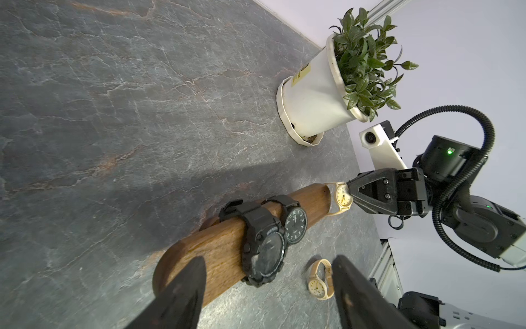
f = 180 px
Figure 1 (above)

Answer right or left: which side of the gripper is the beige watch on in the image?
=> Right
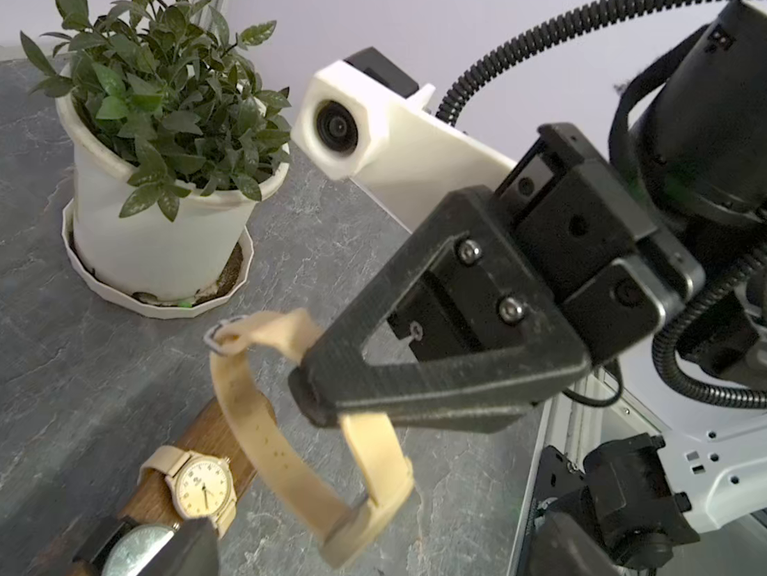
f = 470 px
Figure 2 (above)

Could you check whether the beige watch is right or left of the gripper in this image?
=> Left
